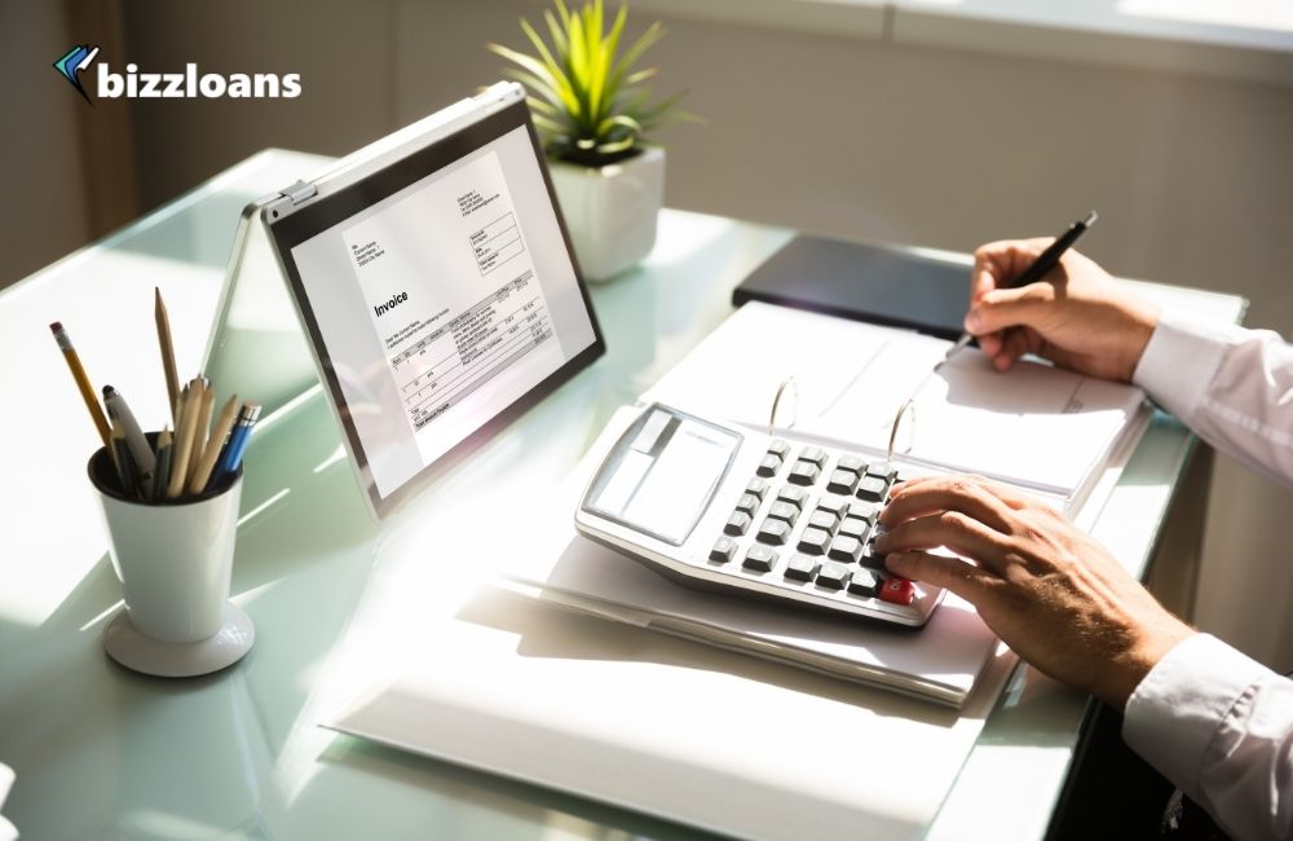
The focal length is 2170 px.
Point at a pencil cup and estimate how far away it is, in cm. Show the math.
Pixel: (172, 577)
Edge pixels: (105, 448), (195, 673)
Apparent size = sqrt((195 - 105)^2 + (673 - 448)^2) = 242 px
Real size ≈ 12.6 cm
Distance = focal length * real size / apparent size = 2170 * 12.6 / 242 = 113.0 cm
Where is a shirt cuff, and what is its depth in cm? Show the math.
Pixel: (1187, 707)
Edge pixels: (1152, 765), (1225, 643)
Apparent size = sqrt((1225 - 1152)^2 + (765 - 643)^2) = 142 px
Real size ≈ 7.5 cm
Distance = focal length * real size / apparent size = 2170 * 7.5 / 142 = 114.6 cm
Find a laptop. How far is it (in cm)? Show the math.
Pixel: (416, 293)
Edge pixels: (339, 421), (529, 118)
Apparent size = sqrt((529 - 339)^2 + (421 - 118)^2) = 358 px
Real size ≈ 21.9 cm
Distance = focal length * real size / apparent size = 2170 * 21.9 / 358 = 132.7 cm
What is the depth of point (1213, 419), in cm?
146.3
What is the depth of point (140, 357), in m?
1.453
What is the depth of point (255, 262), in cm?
123.2
